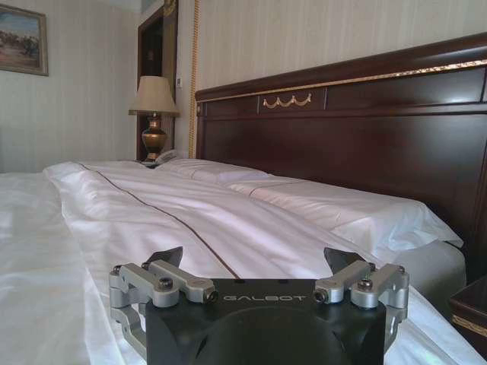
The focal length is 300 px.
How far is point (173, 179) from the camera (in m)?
0.945
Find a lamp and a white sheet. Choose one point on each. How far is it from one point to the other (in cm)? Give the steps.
Lamp: at (153, 102), depth ~ 238.5 cm
White sheet: at (261, 241), depth ~ 51.3 cm
Offset across the image ~ 105.6 cm
Depth offset = 238.5 - 51.3 = 187.2 cm
Total distance = sqrt(offset across the image**2 + depth offset**2) = sqrt(105.6**2 + 187.2**2) = 214.9 cm
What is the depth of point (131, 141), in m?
3.665
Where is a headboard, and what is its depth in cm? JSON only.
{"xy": [391, 123], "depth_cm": 107.6}
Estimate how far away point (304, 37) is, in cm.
143.5
